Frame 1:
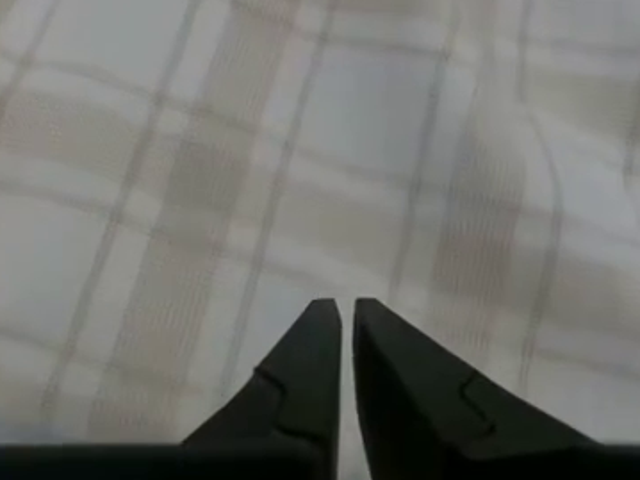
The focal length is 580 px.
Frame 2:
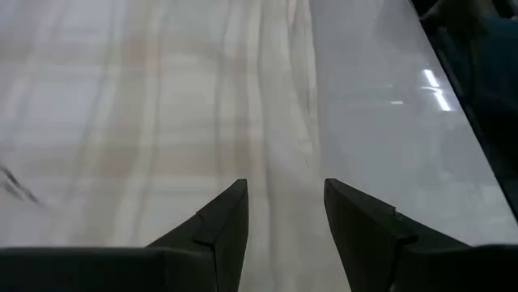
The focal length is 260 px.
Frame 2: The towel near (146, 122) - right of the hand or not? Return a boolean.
false
